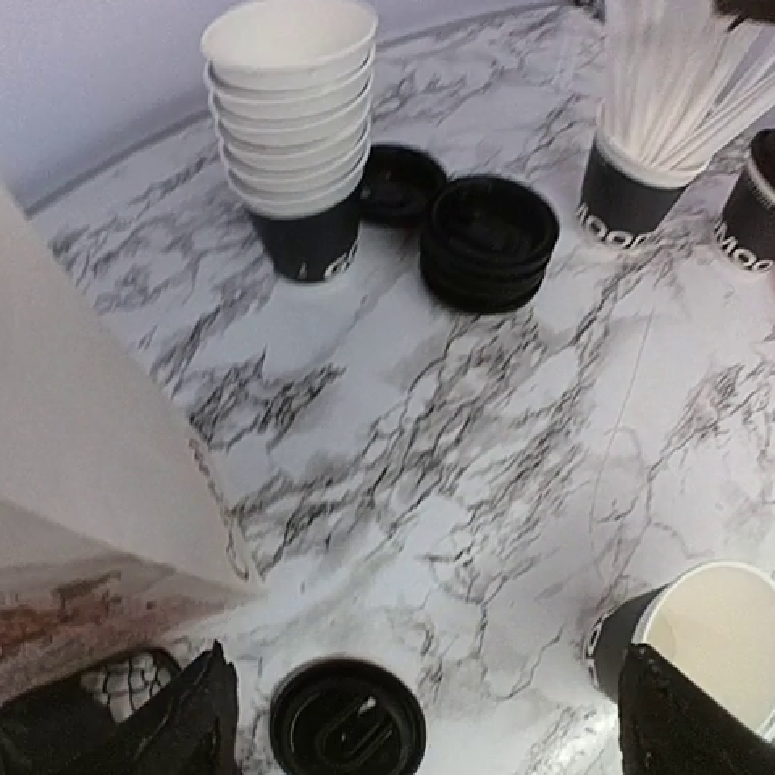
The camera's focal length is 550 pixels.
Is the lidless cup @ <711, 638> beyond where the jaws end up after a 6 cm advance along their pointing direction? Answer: yes
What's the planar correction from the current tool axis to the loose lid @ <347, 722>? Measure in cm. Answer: left 4.2 cm, down 18.5 cm
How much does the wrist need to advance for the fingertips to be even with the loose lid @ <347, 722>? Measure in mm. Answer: 103 mm
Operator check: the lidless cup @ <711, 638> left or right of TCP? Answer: right
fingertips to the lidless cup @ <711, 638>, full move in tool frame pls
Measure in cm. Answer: right 15.0 cm, down 12.6 cm, forward 10.3 cm
